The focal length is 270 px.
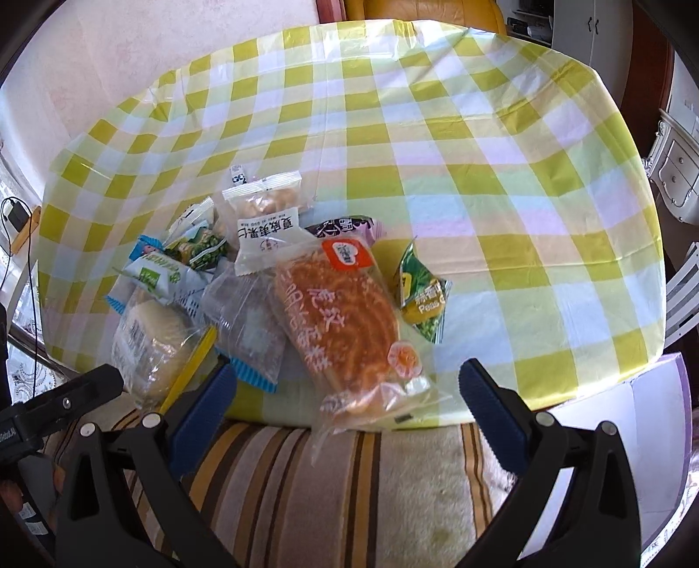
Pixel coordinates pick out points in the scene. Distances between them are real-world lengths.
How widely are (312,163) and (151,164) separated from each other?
0.354m

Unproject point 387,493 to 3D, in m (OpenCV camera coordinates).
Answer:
(0.020, 0.103, 0.105)

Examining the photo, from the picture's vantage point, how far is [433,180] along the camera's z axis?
260mm

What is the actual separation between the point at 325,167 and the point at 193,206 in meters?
0.155

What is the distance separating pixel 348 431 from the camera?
15.2 centimetres

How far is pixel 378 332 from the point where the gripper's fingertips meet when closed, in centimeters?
2.0

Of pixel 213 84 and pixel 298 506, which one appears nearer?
pixel 298 506

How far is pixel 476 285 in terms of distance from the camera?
0.191m

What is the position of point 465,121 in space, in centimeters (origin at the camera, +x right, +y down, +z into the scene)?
(16.7, -23.8, 30.5)

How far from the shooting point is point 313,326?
126 mm

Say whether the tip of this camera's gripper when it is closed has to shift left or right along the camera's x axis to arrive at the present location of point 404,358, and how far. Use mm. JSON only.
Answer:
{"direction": "right", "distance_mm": 26}

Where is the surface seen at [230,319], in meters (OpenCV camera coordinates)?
(-0.075, 0.020, 0.158)

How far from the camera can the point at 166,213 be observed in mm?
302

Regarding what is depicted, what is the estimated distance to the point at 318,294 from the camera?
138 mm

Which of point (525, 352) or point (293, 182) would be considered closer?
point (525, 352)

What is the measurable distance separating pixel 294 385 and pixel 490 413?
0.418 ft

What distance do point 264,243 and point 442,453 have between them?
183 millimetres

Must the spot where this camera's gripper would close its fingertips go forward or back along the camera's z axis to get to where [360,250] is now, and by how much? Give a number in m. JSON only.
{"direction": "forward", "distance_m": 0.035}

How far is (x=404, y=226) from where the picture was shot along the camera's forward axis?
0.229 meters

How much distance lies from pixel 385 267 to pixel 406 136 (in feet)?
0.717

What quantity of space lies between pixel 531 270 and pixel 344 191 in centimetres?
19.4

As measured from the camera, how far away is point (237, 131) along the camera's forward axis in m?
0.392

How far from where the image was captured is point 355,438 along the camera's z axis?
145 mm

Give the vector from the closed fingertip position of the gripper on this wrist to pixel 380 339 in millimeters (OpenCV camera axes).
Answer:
(15, -11, 3)

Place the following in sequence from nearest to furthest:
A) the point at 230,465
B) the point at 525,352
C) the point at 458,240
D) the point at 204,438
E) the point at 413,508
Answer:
1. the point at 204,438
2. the point at 413,508
3. the point at 230,465
4. the point at 525,352
5. the point at 458,240

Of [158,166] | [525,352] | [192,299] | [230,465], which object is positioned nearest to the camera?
[230,465]

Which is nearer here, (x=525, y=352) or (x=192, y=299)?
(x=525, y=352)
